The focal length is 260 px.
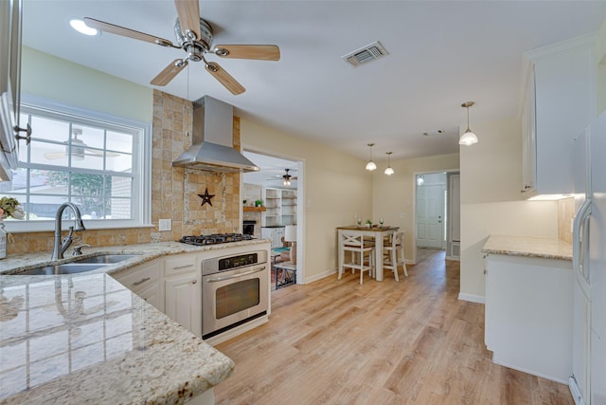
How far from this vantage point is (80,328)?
2.27 ft

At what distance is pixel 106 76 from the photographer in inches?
91.3

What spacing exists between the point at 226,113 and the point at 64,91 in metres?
1.35

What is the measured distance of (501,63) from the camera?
2082 mm

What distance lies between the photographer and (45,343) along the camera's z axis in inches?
24.0

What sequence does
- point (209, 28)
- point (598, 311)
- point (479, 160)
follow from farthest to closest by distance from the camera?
point (479, 160), point (209, 28), point (598, 311)

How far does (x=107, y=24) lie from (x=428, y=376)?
2.99 metres

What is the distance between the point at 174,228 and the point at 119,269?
1.26 m

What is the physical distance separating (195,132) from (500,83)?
3072 mm

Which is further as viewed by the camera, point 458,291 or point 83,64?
point 458,291

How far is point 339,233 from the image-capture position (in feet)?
15.6

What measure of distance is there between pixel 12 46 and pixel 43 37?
1684mm

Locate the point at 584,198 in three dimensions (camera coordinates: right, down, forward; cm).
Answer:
(161, -2, 148)

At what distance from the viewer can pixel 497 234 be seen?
3.25 m

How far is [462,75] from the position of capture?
2271mm

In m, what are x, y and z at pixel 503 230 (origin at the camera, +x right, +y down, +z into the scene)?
(2.51, 0.36, 3.24)

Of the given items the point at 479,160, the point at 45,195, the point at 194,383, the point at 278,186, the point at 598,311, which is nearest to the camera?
the point at 194,383

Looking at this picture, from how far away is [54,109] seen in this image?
206cm

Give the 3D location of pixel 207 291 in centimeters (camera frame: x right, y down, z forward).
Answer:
(-84, 78, 228)

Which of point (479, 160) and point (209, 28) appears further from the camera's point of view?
point (479, 160)

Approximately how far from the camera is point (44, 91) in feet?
6.57

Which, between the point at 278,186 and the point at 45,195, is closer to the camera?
the point at 45,195

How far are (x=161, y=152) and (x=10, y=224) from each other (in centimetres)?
122
